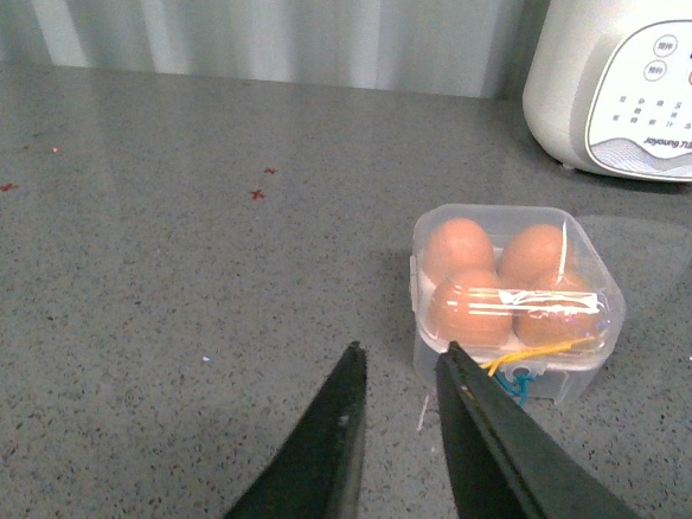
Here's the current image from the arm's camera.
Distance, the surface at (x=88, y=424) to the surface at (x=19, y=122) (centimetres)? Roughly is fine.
45
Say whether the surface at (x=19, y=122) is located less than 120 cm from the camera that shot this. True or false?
true
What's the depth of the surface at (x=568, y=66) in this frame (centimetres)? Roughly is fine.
43
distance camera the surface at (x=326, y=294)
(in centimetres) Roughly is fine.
31
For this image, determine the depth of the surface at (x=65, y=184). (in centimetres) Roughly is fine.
42
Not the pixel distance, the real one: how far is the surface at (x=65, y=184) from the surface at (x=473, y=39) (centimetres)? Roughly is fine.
54
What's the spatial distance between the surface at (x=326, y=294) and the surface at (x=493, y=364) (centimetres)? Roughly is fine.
12
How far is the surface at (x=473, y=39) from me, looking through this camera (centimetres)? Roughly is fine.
65
